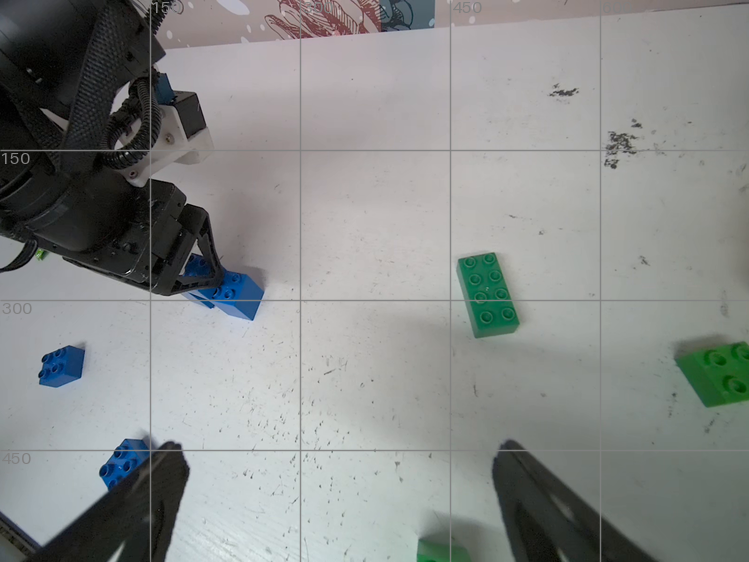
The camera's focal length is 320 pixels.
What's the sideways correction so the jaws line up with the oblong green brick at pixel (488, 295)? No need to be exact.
121 millimeters right
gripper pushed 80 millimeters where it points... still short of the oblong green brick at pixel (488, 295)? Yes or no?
yes
